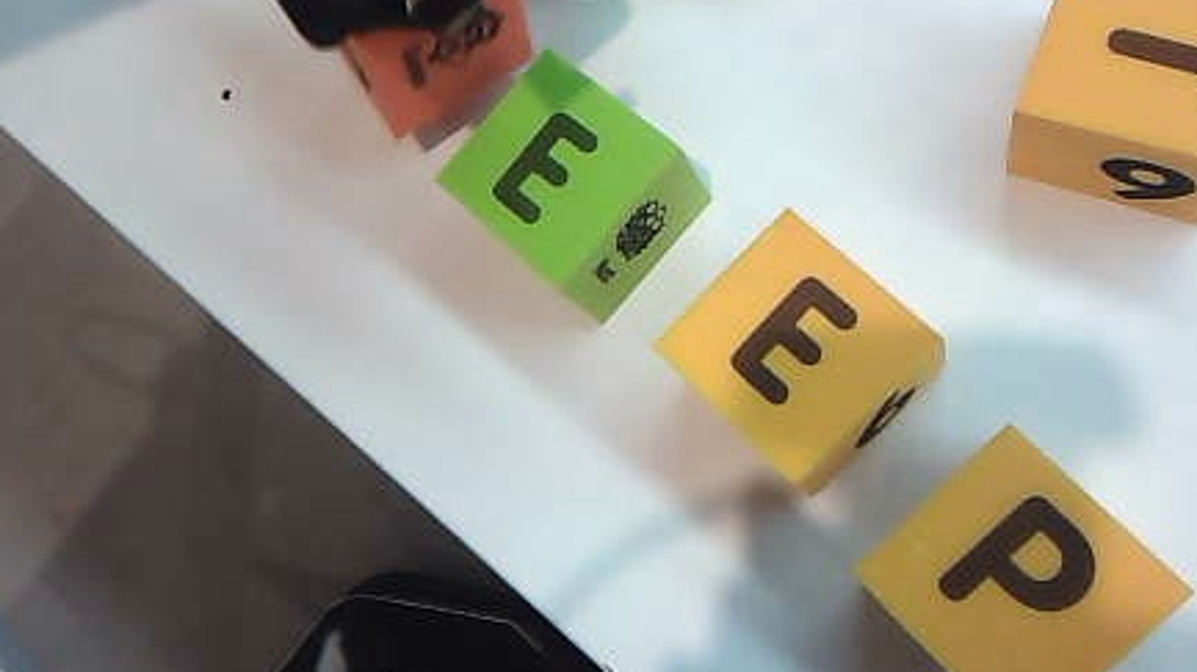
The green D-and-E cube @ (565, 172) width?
6.5 cm
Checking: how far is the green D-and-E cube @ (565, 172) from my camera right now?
34.2 cm
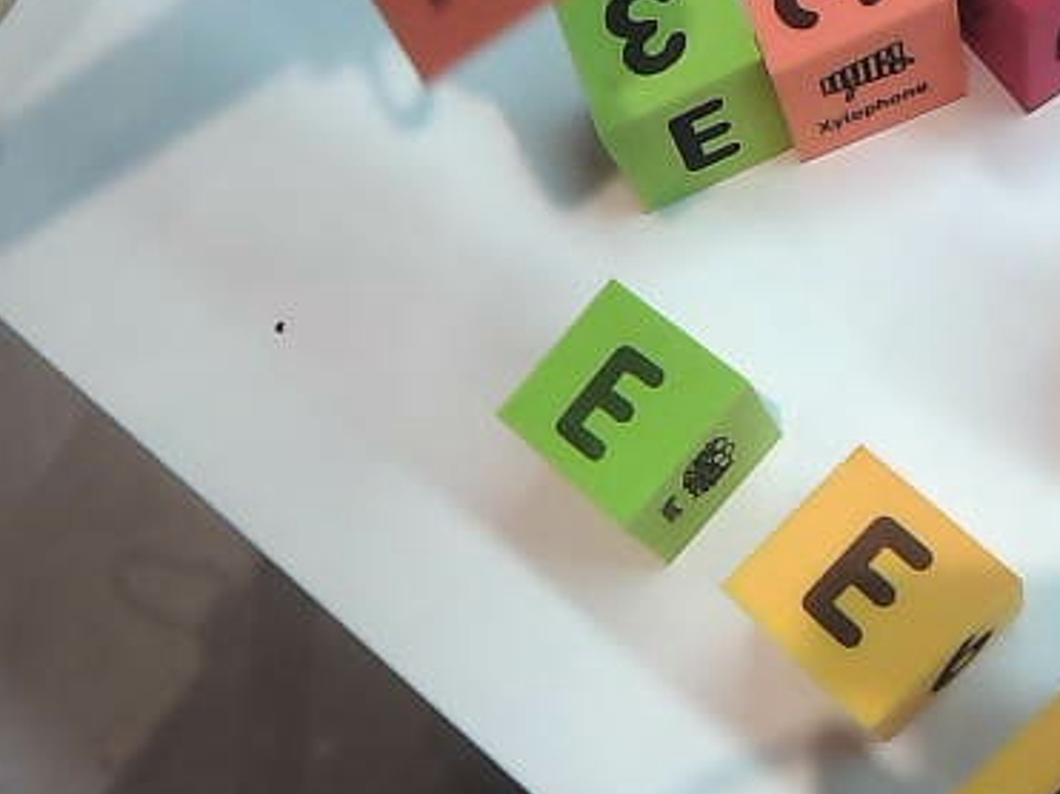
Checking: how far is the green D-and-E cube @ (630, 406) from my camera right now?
34.3 cm
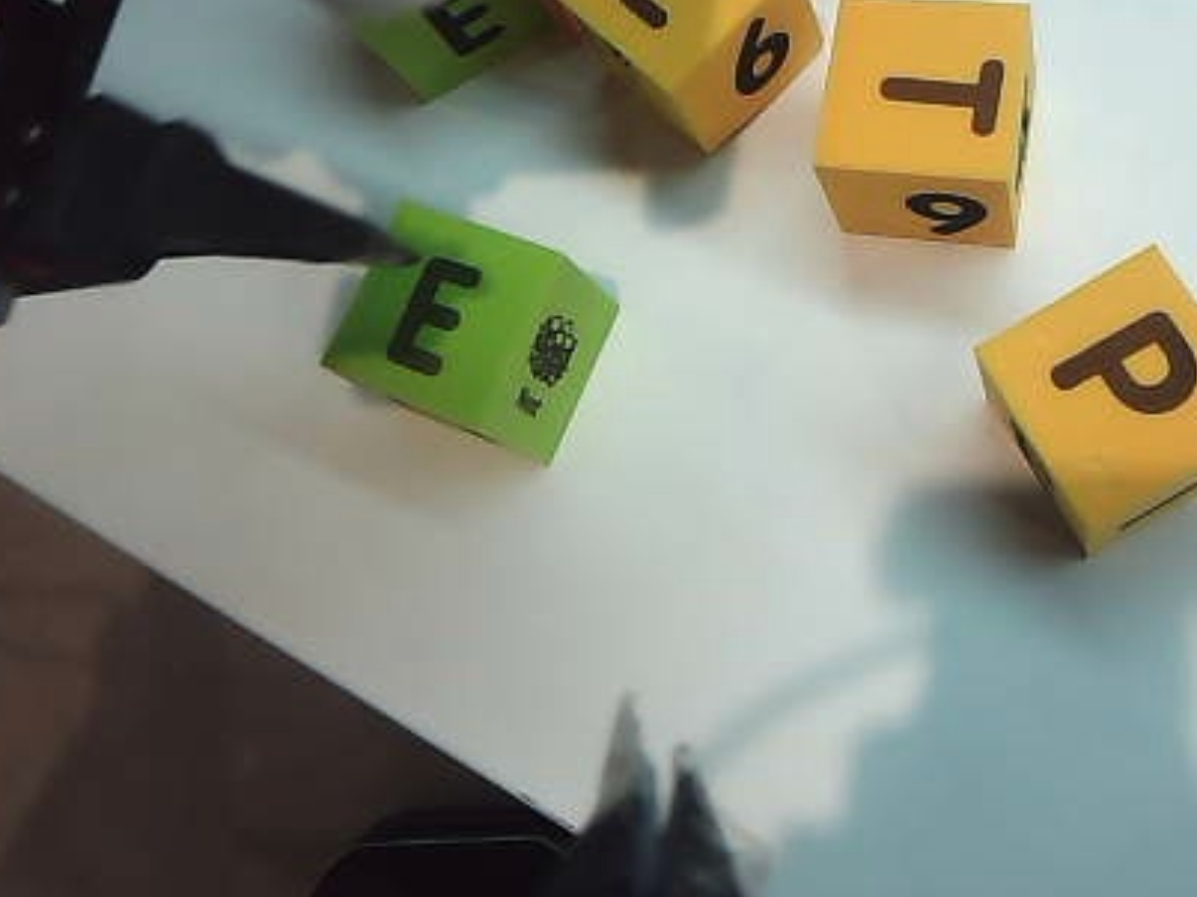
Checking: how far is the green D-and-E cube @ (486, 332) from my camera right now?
35.0 cm
